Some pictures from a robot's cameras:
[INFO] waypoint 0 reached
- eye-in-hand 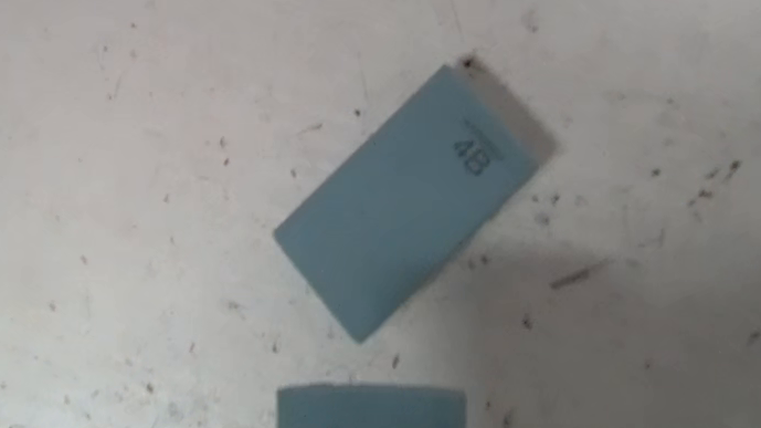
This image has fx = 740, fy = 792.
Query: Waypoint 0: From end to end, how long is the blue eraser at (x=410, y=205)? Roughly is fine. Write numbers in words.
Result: five centimetres
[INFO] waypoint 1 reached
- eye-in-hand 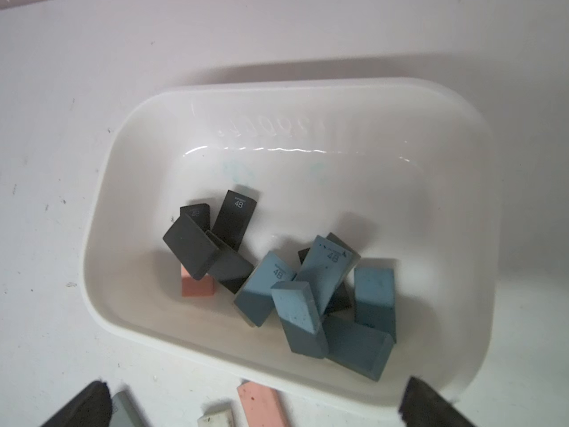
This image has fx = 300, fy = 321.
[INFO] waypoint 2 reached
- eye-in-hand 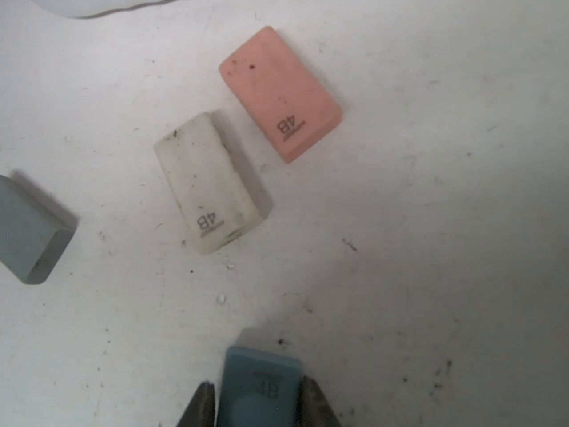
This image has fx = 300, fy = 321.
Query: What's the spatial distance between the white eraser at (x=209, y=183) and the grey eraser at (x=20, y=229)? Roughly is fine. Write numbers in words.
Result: eight centimetres
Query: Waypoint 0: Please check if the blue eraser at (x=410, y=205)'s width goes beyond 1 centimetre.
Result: yes
